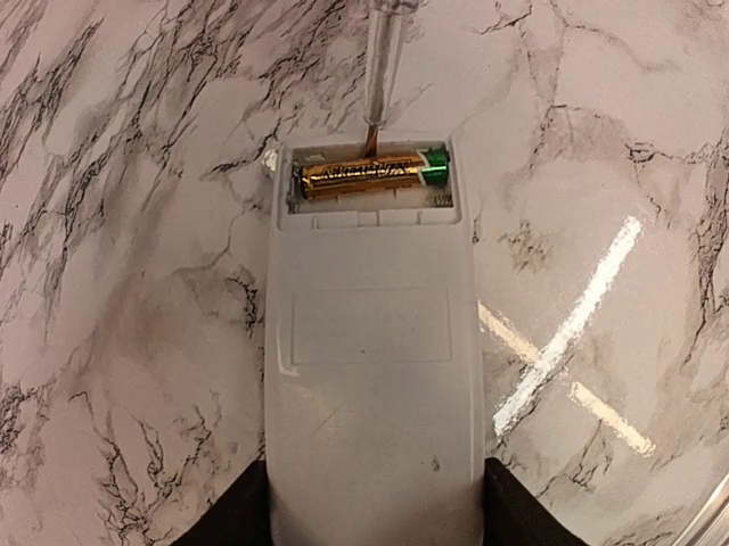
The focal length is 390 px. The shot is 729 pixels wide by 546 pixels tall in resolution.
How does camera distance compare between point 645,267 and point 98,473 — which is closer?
point 645,267

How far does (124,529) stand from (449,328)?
0.186 meters

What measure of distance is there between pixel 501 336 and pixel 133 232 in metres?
0.143

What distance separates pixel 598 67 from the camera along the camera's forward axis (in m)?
0.114

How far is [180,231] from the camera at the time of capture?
13.1 cm

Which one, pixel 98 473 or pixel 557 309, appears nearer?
pixel 557 309

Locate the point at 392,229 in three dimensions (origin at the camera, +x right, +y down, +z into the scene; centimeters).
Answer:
(0.5, -1.3, 9.7)

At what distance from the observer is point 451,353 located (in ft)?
0.286

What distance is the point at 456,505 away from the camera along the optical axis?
0.255 ft

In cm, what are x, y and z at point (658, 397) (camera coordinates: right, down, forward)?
(10.7, 4.3, 11.1)

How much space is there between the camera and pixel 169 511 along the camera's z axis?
0.132 metres

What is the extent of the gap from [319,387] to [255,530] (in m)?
0.040

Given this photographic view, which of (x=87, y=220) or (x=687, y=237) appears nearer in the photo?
(x=687, y=237)

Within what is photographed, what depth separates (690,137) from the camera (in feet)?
0.359

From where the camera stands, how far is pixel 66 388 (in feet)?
0.455

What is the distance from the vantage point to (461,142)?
0.393 feet

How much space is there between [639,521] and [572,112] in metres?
0.165

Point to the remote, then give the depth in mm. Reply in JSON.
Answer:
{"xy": [370, 354], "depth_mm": 88}
